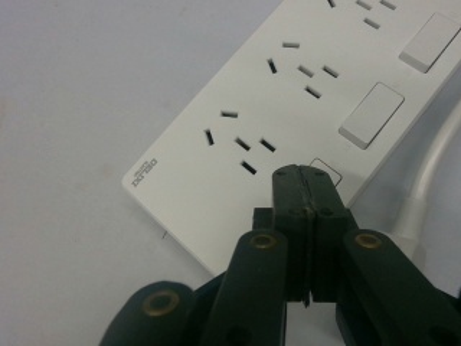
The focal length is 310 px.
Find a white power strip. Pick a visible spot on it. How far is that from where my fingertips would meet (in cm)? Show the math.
Where the fingertips would meet: at (295, 190), depth: about 11.2 cm
White power strip: at (316, 97), depth: about 13.9 cm
Forward = object depth - fingertip depth = 13.9 - 11.2 = 2.7 cm
Right of the fingertips: about 1.1 cm
Down from the fingertips: about -4.0 cm
Distance = sqrt(forward^2 + right^2 + down^2) = sqrt(2.7^2 + 1.1^2 + (-4.0)^2) = 4.9 cm
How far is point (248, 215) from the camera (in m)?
0.13
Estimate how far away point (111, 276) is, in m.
0.15
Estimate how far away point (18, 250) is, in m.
0.16
